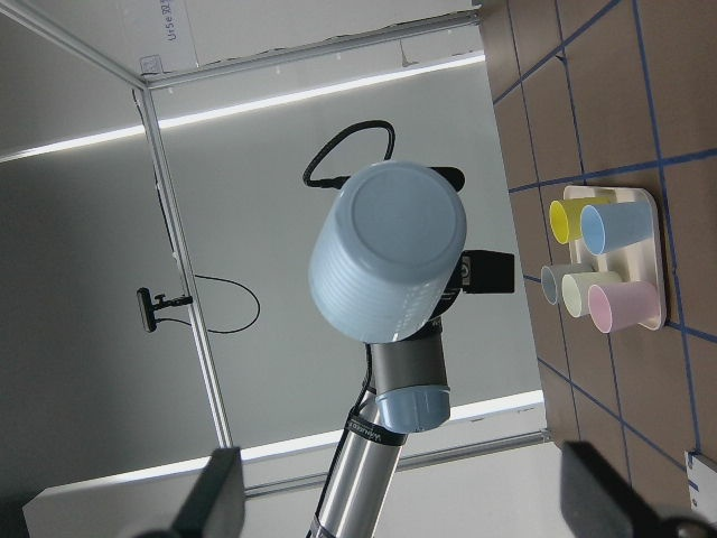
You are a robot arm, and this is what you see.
Q1. distance from camera to the spot at pixel <534, 43>?
A1. Around 106.1 centimeters.

Q2. The spot at pixel <92, 213>: less than 90 centimeters from camera? Write 1 for yes and 0 for no.
A2. 0

Q3. For this image, determine the depth of the spot at pixel <407, 420>.
A3. Around 47.6 centimeters.

Q4. Is the camera closer to the spot at pixel <49, 482> than to the spot at pixel <638, 175>? Write 1 for yes and 0 for no.
A4. 0

Q5. What's the range from the camera to the spot at pixel <418, 193>?
A5. Around 34.3 centimeters.

Q6. Less than 100 centimeters from the camera: is that where the spot at pixel <72, 265> is? Write 1 for yes and 0 for no.
A6. 0

Q7. How far is the spot at pixel <418, 193> located from the spot at pixel <638, 175>?
A7. Around 58.8 centimeters.

